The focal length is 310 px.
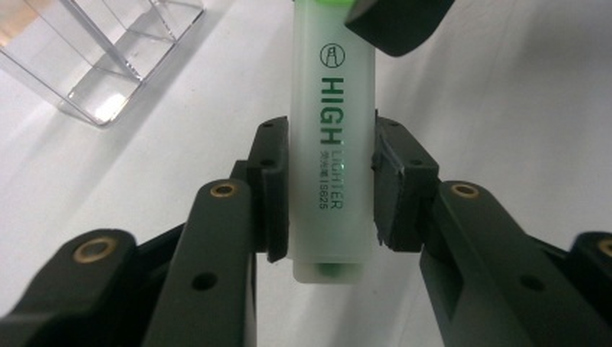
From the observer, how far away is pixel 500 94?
0.553ft

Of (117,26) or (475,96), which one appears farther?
(117,26)

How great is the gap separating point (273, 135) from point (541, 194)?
129mm

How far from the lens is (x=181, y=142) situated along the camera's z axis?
196mm

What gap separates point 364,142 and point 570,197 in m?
0.118

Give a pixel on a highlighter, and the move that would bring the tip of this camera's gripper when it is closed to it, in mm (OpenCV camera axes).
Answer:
(332, 145), offset (2, -3, -25)

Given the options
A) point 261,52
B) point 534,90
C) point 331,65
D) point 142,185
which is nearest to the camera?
point 331,65

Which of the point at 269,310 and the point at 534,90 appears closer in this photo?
the point at 269,310

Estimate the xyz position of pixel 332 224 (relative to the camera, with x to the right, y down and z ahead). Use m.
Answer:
(0.007, 0.013, 0.082)

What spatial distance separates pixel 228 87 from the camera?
20.9 centimetres

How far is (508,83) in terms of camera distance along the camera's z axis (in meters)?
0.171

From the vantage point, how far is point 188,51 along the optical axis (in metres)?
0.234

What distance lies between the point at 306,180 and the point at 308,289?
8.0cm

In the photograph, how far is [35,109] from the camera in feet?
0.783

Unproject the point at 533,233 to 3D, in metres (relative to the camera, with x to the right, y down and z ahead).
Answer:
(0.099, 0.026, 0.135)

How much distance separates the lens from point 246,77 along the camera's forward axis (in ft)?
0.691

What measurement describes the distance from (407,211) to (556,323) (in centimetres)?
3.6

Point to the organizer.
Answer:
(108, 60)

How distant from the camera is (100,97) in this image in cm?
22.6
